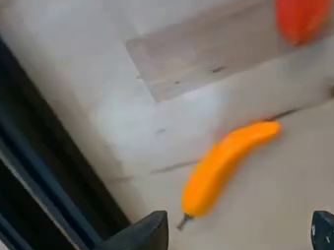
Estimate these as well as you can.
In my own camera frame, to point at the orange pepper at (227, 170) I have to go up.
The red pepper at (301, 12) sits 6.9 centimetres from the gripper's fingertips.
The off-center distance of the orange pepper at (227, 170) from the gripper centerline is 0.5 centimetres to the left.
